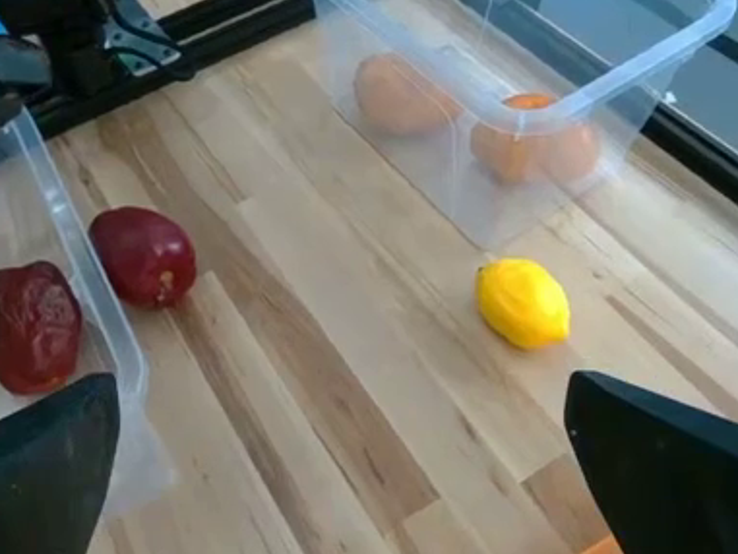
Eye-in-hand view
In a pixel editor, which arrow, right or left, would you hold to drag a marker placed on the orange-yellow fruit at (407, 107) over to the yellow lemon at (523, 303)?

Right

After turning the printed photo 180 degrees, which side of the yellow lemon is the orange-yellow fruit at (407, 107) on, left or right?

Right

